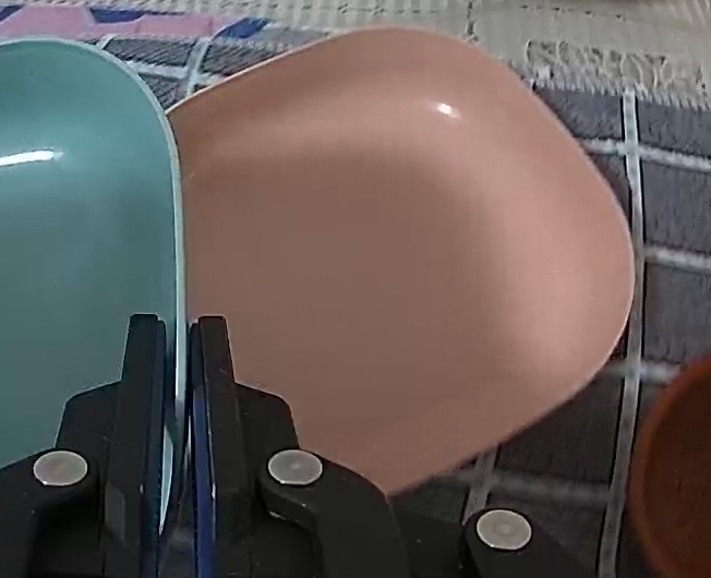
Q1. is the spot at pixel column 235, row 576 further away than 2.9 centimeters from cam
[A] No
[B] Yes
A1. B

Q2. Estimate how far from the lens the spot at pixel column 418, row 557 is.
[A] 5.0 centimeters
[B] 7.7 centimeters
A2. B

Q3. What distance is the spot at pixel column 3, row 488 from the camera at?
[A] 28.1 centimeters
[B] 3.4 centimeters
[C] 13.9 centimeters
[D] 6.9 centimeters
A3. D

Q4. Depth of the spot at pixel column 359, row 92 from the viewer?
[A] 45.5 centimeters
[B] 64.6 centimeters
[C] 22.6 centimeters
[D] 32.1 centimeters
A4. C

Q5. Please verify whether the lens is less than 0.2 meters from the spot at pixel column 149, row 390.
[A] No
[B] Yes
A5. B

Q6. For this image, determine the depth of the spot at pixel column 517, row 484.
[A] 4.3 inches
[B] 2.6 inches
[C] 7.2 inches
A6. C

